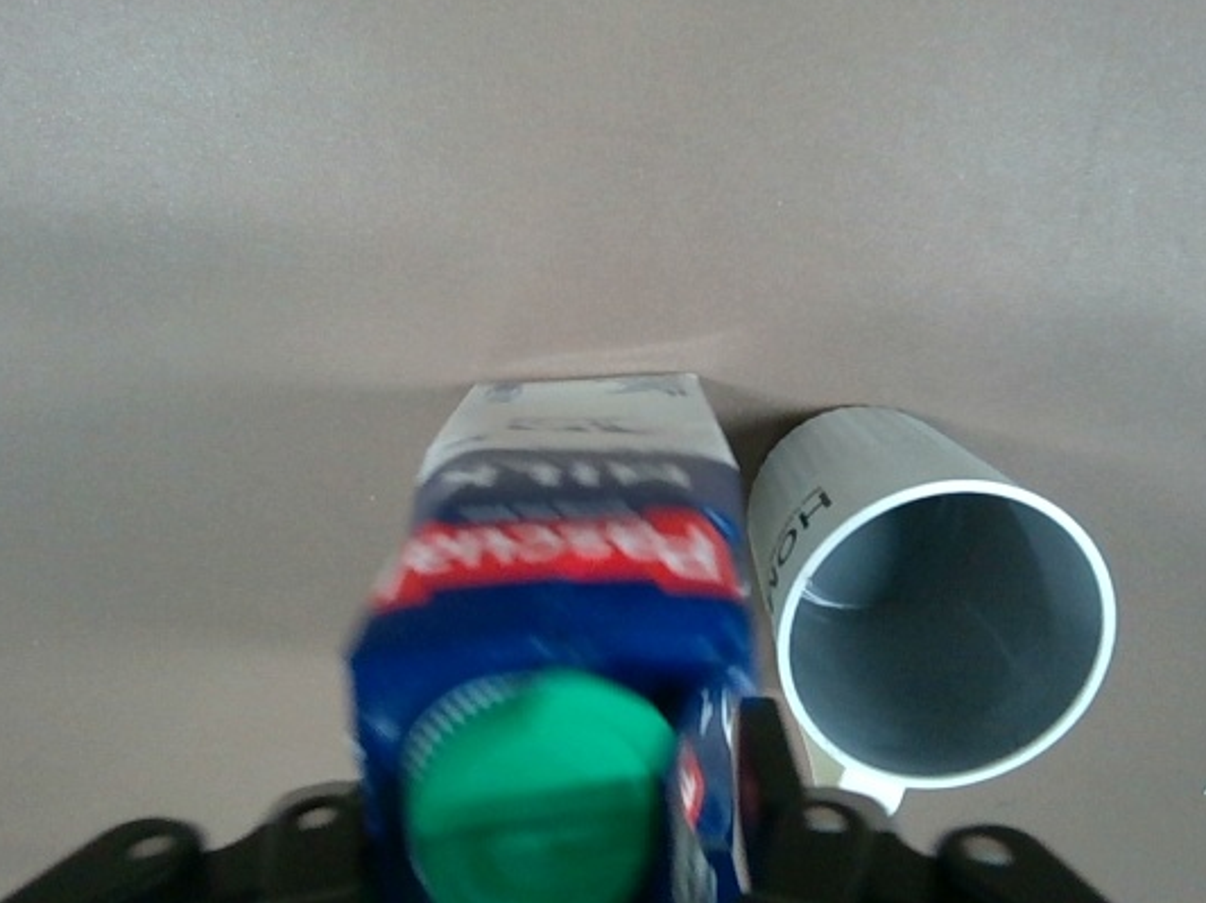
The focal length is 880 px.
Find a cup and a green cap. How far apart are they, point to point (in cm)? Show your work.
Cup: pixel (940, 603), depth ~ 28.8 cm
Green cap: pixel (532, 806), depth ~ 10.7 cm
Difference across the image ~ 11.1 cm
Depth difference = 28.8 - 10.7 = 18.1 cm
Distance = sqrt(difference across the image**2 + depth difference**2) = sqrt(11.1**2 + 18.1**2) = 21.2 cm
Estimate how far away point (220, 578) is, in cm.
31.0
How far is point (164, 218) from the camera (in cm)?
27.9
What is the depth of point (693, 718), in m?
0.117
